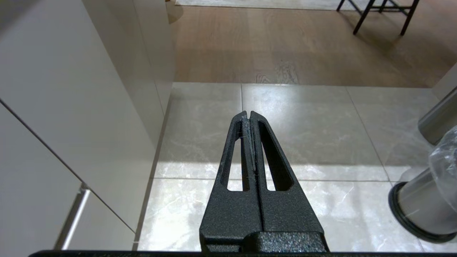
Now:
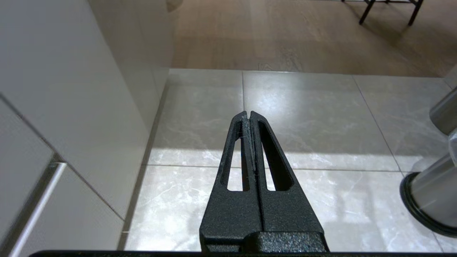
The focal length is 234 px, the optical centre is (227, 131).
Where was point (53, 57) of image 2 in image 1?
[80, 102]
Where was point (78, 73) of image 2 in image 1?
[98, 111]
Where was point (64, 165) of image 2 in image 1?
[88, 191]
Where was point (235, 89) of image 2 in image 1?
[235, 103]
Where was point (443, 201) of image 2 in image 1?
[425, 211]
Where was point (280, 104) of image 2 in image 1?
[277, 117]
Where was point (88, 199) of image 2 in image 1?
[107, 218]
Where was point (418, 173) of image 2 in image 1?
[406, 183]
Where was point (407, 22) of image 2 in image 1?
[400, 32]
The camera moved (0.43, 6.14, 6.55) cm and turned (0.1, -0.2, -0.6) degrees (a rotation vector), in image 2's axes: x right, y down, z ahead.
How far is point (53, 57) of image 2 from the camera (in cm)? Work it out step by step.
Same point in image 1: (80, 102)
Lens distortion: small
With the camera's turn undone = (80, 102) rotated by (-0.1, 0.2, 0.6) degrees = (81, 101)
Shift in y = 101 - 57 = 44 px
Pixels from centre = 101 - 131 = -30 px
Depth = (focal length * move down - pixels from centre * move ahead) / shift = (234 * 6.14 - (-30) * 6.55) / 44 = (1436.76 - (-196.5)) / 44 = 1633.26 / 44 = 37.1 cm
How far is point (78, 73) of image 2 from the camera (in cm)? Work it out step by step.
Same point in image 1: (98, 111)
Lens distortion: small
With the camera's turn undone = (98, 111) rotated by (-0.1, 0.2, 0.6) degrees = (99, 110)
Shift in y = 110 - 73 = 37 px
Pixels from centre = 110 - 131 = -21 px
Depth = (focal length * move down - pixels from centre * move ahead) / shift = (234 * 6.14 - (-21) * 6.55) / 37 = (1436.76 - (-137.55)) / 37 = 1574.31 / 37 = 42.5 cm
